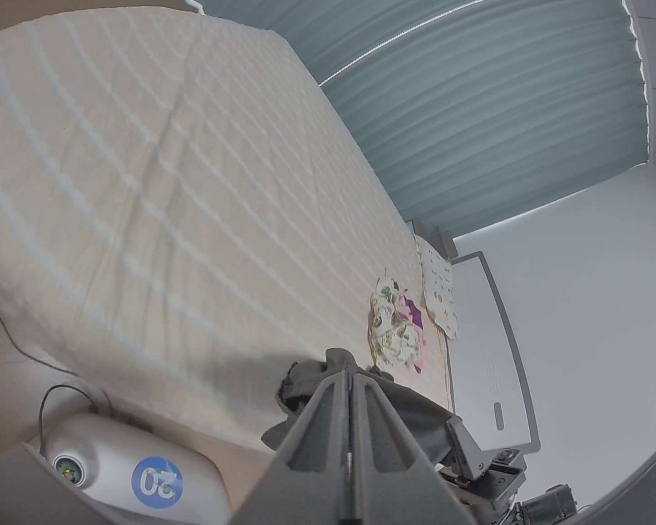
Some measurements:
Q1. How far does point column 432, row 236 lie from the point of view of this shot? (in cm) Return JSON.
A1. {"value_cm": 209.3}

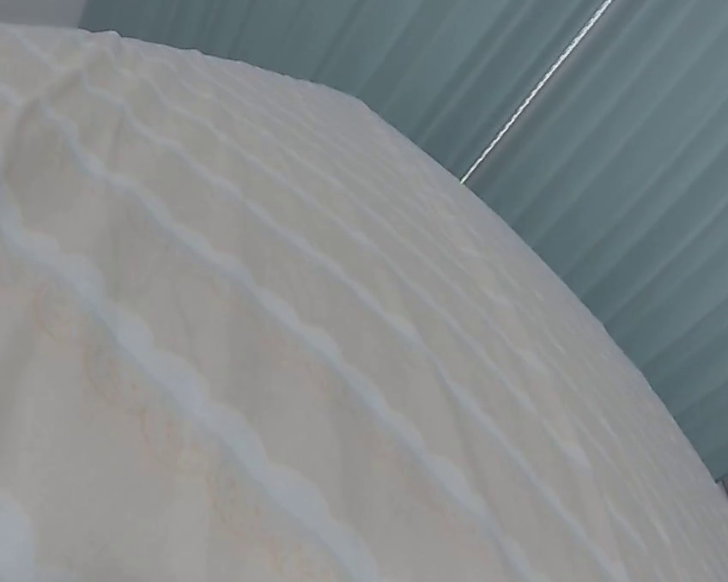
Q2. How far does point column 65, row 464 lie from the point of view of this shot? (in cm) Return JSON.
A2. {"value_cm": 9.3}

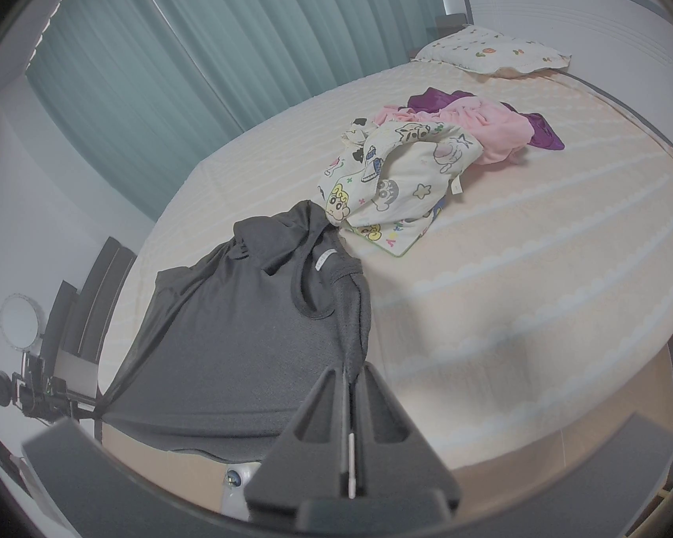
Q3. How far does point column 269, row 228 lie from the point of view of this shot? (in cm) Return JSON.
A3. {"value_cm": 30.2}

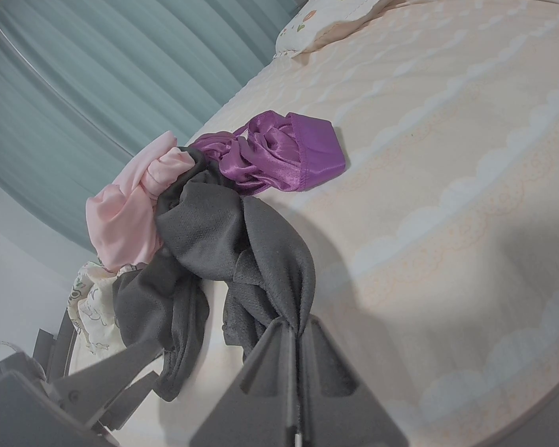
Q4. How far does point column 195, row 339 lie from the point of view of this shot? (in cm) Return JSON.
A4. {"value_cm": 15.2}

